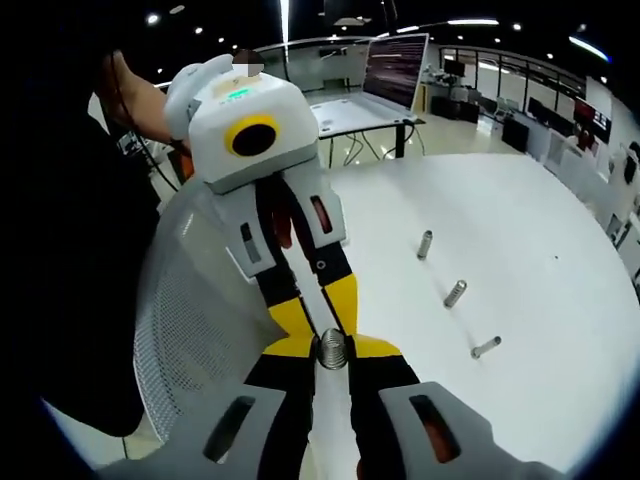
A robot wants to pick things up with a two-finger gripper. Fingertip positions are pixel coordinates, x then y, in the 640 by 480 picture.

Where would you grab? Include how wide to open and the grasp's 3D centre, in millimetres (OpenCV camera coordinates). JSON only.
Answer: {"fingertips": [[436, 290], [472, 301]], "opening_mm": 58, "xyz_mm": [173, 71, 248]}

